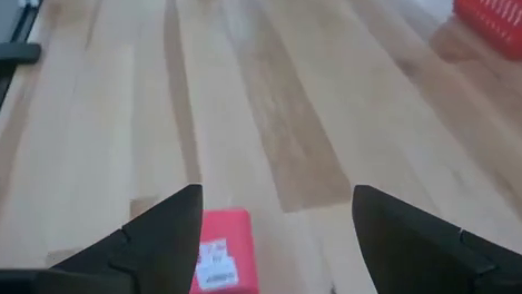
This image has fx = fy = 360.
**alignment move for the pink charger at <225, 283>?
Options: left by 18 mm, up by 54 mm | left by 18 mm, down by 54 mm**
left by 18 mm, down by 54 mm

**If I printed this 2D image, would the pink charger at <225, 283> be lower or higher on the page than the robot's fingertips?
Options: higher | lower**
lower

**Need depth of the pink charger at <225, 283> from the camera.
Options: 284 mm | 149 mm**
149 mm

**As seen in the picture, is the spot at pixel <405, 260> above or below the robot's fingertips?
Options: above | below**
below

